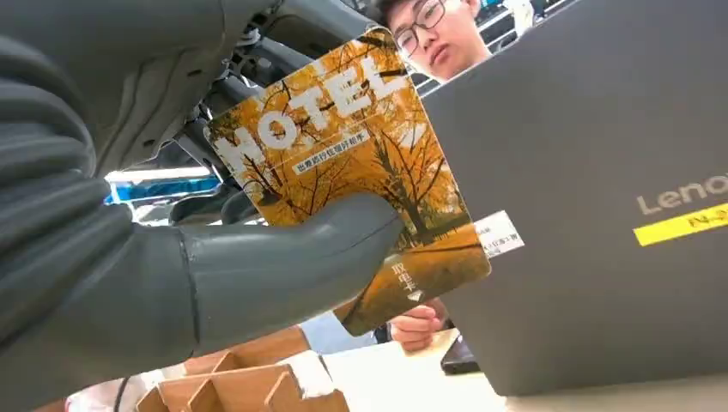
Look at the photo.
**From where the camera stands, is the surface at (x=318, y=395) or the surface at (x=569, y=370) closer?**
Looks like the surface at (x=318, y=395).

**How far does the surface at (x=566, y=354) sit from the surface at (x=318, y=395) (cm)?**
Roughly 19.5 centimetres in a straight line.

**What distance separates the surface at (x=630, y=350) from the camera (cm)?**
Around 26.8 centimetres.

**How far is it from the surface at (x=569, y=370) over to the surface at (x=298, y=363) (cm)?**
They're about 21.5 centimetres apart.

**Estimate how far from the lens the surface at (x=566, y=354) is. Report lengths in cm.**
It's roughly 29.1 centimetres from the lens.

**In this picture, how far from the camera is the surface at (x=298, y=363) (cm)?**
It's 26.9 centimetres away.

